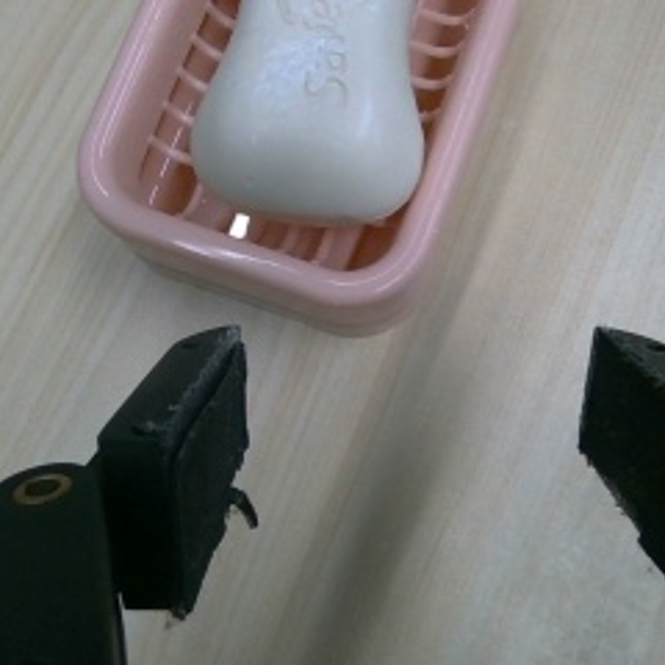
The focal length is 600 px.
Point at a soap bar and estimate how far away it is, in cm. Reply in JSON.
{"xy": [308, 134], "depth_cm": 12.1}
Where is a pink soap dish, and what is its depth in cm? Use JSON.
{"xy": [336, 275], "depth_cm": 13.2}
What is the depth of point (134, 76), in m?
0.14
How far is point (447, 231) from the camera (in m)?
0.17
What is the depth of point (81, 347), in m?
0.16
